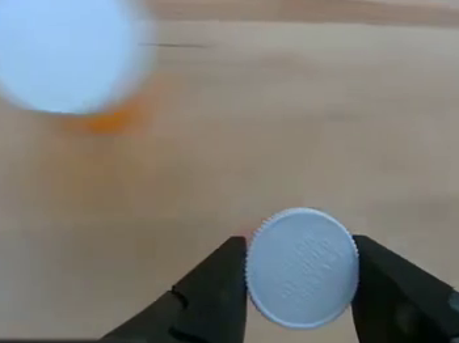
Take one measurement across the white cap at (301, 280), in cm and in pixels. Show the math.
True size ≈ 2.7 cm
Edges: (298, 327), (306, 208)
Size in the image = √((306 - 298)² + (327 - 208)²) = 119 px
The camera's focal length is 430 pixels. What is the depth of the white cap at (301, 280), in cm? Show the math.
Distance from the camera = focal length · true size / size in the image = 430 · 2.7 / 119 = 9.8 cm
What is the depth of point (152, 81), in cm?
19.7
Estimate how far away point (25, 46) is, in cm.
12.3
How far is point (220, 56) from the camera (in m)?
0.205
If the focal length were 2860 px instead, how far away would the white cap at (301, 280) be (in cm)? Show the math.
Distance from the camera = focal length · true size / size in the image = 2860 · 2.7 / 119 = 64.9 cm
